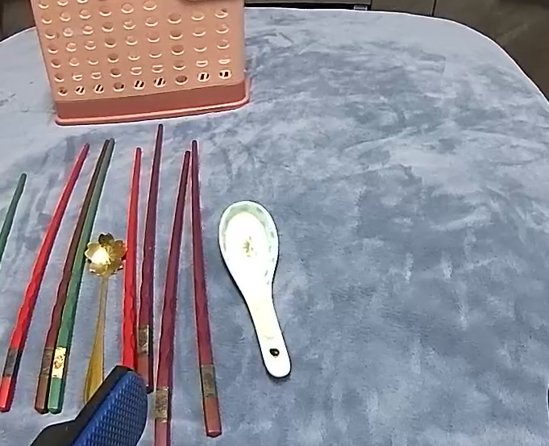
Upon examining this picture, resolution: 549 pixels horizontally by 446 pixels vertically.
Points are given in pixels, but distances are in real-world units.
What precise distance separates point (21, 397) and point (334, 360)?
182mm

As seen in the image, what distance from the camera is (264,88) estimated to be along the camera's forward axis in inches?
18.01

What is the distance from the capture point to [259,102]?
43.5 cm

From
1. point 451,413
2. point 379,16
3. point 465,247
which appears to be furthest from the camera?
point 379,16

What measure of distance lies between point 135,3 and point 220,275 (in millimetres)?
226

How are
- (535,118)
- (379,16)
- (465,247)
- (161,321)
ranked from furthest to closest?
(379,16)
(535,118)
(465,247)
(161,321)

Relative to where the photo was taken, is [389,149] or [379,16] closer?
[389,149]

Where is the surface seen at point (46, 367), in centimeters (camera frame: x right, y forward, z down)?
(-13.3, 25.8, 8.0)

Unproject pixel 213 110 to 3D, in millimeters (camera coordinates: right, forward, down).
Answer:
(-55, 431, -98)

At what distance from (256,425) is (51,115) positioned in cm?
36.0

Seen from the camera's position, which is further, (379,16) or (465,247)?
(379,16)

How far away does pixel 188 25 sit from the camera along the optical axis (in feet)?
1.24

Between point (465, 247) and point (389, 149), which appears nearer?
point (465, 247)

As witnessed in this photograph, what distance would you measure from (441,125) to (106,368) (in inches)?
12.86

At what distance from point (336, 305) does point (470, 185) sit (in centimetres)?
14.9

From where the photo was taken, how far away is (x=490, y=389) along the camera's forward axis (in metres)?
0.24

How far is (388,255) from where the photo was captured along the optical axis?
0.31 m

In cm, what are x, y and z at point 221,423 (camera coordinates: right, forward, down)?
(-2.9, 24.0, 10.1)

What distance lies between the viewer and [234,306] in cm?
29.2

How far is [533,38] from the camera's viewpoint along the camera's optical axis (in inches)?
34.03

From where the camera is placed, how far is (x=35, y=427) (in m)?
0.23

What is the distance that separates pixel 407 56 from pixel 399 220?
254 mm

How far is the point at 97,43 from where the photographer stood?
0.38 meters
